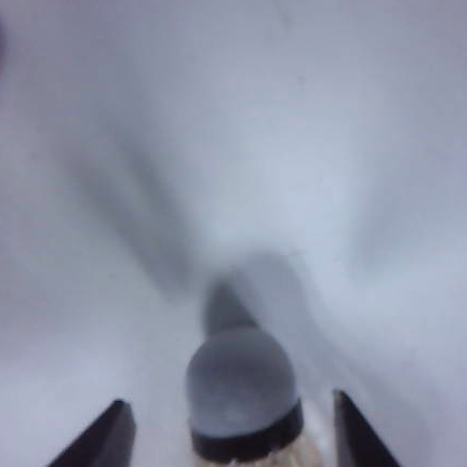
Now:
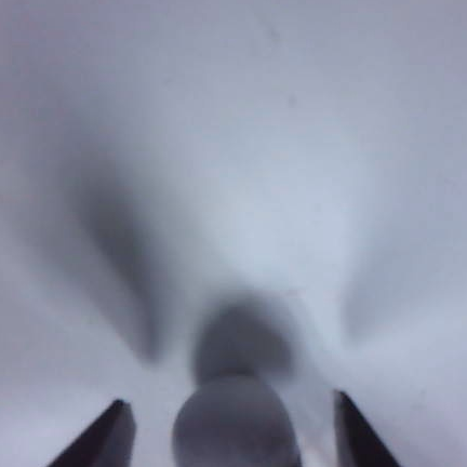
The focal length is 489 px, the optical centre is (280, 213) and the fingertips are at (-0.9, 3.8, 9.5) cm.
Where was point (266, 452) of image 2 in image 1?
[272, 390]
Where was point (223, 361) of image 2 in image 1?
[231, 315]
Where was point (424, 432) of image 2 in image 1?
[412, 388]
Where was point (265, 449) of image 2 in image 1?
[271, 387]
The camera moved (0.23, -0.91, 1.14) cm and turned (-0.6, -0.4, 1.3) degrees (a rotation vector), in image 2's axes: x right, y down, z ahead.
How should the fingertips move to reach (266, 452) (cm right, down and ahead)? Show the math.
In image 1: (272, 390)
Lens distortion: small
Corrected for the turn = (272, 390) rotated by (0.6, 0.4, -1.3) degrees = (279, 384)
Shift in y = 384 - 452 = -68 px
Pixels from centre = 384 - 213 = 171 px
Depth = (focal length × move down - pixels from centre × move ahead) / shift = (489 × (-0.91) - 171 × 1.14) / (-68) = (-444.99 - 194.94) / (-68) = -639.93 / (-68) = 9.4 cm
Right of the camera = (x - centre x) × depth / focal length = (266 - 280) × 9.4 / 489 = -0.3 cm
Down from the camera = (y - centre y) × depth / focal length = (452 - 213) × 9.4 / 489 = 4.6 cm
Offset = (right, down, depth) - fingertips = (-0.3, 4.6, 9.4) - (-0.9, 3.8, 9.5) = (0.6, 0.8, -0.1) cm
Would the fingertips close on that exact spot? yes
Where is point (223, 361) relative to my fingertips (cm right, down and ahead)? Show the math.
In image 1: (231, 315)
Lens distortion: small
Corrected for the turn = (231, 315) rotated by (0.6, 0.4, -1.3) degrees = (237, 311)
Shift in y = 311 - 361 = -50 px
Pixels from centre = 311 - 213 = 98 px
Depth = (focal length × move down - pixels from centre × move ahead) / shift = (489 × (-0.91) - 98 × 1.14) / (-50) = (-444.99 - 111.72) / (-50) = -556.71 / (-50) = 11.1 cm
Right of the camera = (x - centre x) × depth / focal length = (223 - 280) × 11.1 / 489 = -1.3 cm
Down from the camera = (y - centre y) × depth / focal length = (361 - 213) × 11.1 / 489 = 3.4 cm
Offset = (right, down, depth) - fingertips = (-1.3, 3.4, 11.1) - (-0.9, 3.8, 9.5) = (-0.4, -0.4, 1.6) cm
Would the fingertips close on that exact spot? no
